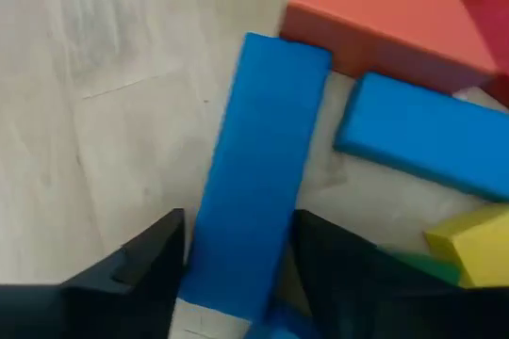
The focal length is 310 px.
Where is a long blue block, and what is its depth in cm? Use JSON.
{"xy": [255, 172], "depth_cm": 9.3}
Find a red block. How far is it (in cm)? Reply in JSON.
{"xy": [492, 15], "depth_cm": 9.6}
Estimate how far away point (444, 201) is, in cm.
10.1
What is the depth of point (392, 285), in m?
0.057
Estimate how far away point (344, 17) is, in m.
0.081
